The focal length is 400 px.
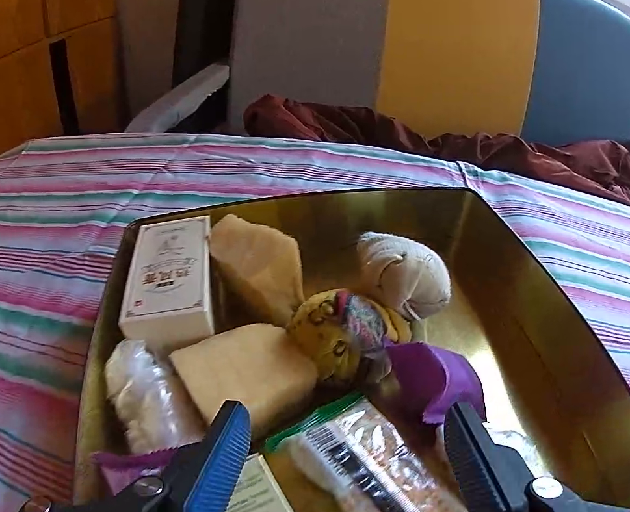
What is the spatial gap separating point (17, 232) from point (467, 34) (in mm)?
957

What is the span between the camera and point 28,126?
80.5 cm

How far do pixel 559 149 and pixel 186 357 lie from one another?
71.9cm

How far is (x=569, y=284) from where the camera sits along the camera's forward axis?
0.299 metres

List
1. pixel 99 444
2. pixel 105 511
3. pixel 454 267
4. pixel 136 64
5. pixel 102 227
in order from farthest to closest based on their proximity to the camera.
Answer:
pixel 136 64 > pixel 102 227 > pixel 454 267 > pixel 99 444 > pixel 105 511

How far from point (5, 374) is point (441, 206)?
365 millimetres

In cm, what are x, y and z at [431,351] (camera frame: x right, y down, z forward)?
(5.8, 4.7, 19.0)

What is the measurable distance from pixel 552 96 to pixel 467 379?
954mm

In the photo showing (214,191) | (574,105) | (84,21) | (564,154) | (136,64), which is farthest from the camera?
(136,64)

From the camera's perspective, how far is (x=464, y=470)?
0.083 m

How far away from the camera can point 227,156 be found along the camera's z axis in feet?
1.499

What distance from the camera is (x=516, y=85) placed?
834 millimetres

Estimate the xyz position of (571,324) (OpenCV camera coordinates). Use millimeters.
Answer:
(157, 39, 206)

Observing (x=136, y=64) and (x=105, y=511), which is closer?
(x=105, y=511)

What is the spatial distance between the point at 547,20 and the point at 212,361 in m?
1.063

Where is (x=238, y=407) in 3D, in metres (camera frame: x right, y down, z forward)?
(-0.022, 0.042, 0.105)

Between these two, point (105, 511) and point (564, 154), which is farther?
point (564, 154)

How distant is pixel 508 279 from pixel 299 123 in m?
0.373

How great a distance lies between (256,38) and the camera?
88.5 centimetres

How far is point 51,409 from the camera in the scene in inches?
7.97

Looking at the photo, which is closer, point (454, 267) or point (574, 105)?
point (454, 267)

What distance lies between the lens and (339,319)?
19.4 centimetres

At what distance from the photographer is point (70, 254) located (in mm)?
321
